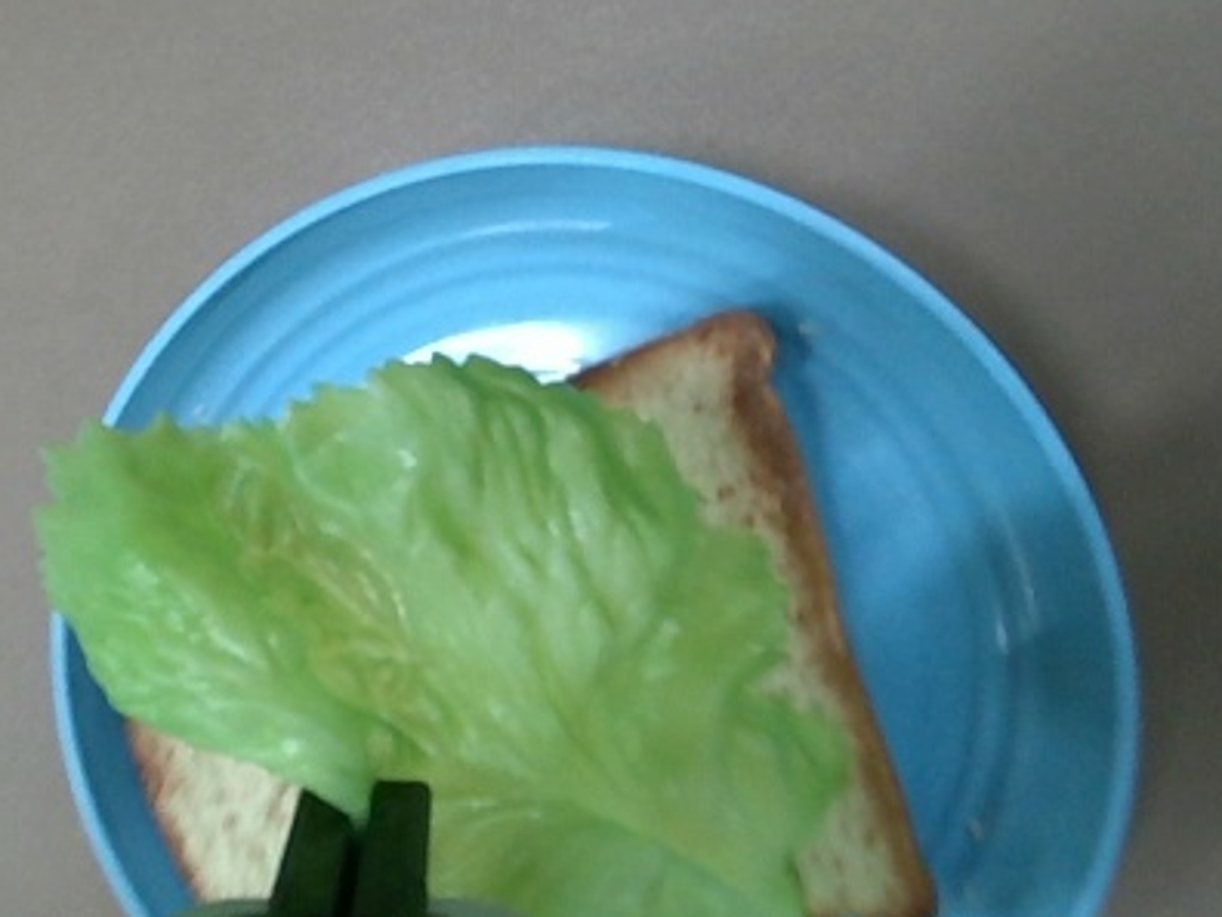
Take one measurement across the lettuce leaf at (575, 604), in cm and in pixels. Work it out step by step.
Physical size ≈ 5.9 cm
Endpoints: (432, 843), (668, 452)
Apparent size = √((668 - 432)² + (843 - 452)²) = 457 px
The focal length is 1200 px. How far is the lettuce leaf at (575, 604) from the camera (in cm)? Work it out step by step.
Depth = focal length · physical size / apparent size = 1200 · 5.9 / 457 = 15.5 cm
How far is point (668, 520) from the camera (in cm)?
15.7
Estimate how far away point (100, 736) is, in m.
0.248
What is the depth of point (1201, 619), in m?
0.214
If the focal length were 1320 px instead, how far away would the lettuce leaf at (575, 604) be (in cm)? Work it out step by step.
Depth = focal length · physical size / apparent size = 1320 · 5.9 / 457 = 17.0 cm
